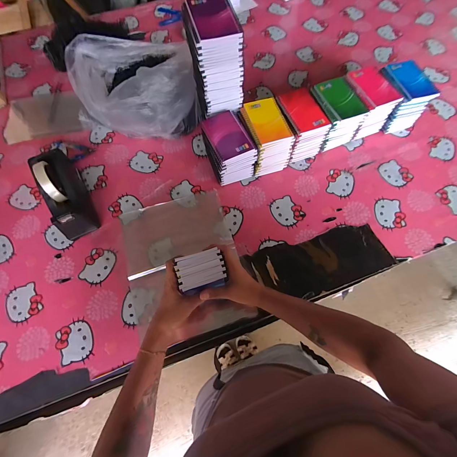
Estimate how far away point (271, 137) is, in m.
0.598
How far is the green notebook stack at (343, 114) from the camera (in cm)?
67.3
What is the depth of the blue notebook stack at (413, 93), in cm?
69.6
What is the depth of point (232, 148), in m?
0.585
